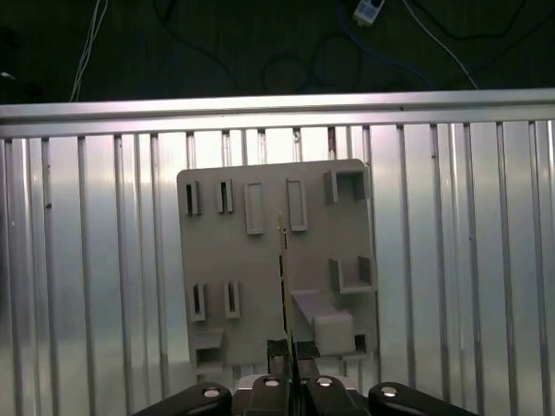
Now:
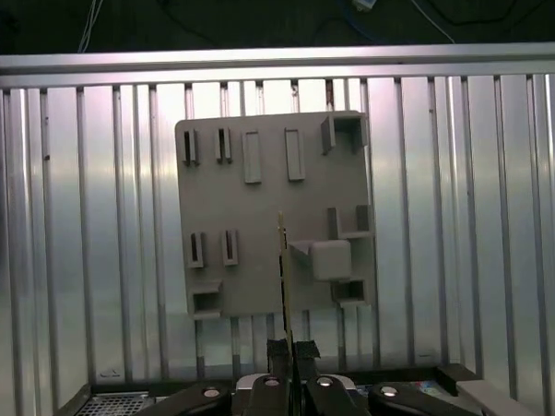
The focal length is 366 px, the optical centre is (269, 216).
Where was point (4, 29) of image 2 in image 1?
[4, 46]
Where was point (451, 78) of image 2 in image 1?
[453, 125]
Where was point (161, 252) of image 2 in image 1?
[164, 301]
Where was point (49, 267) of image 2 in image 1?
[51, 317]
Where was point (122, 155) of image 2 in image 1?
[123, 204]
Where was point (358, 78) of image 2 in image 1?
[360, 126]
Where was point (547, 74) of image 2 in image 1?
[549, 120]
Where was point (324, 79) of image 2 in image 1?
[326, 127]
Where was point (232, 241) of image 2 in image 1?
[235, 293]
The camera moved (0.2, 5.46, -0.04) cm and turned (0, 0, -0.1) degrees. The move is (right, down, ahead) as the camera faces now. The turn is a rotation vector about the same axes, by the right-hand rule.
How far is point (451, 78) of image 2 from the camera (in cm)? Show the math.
Match in image 1: (453, 125)
Lens distortion: small
With the camera's turn undone = (453, 125) rotated by (0, 0, 0.1) degrees = (453, 125)
Disparity in y = 125 - 78 = 47 px
Pixels from centre = 125 - 216 = -91 px
Depth = (focal length × move down - pixels from centre × move ahead) / disparity = (366 × 5.46 - (-91) × (-0.04)) / 47 = (1998.36 - 3.64) / 47 = 1994.72 / 47 = 42.4 cm
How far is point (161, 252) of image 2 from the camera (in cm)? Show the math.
Match in image 1: (164, 301)
Lens distortion: small
With the camera's turn undone = (164, 301) rotated by (0, 0, 0.1) degrees = (164, 301)
Disparity in y = 301 - 252 = 49 px
Pixels from centre = 301 - 216 = 85 px
Depth = (focal length × move down - pixels from centre × move ahead) / disparity = (366 × 5.46 - 85 × (-0.04)) / 49 = (1998.36 - (-3.4)) / 49 = 2001.76 / 49 = 40.9 cm
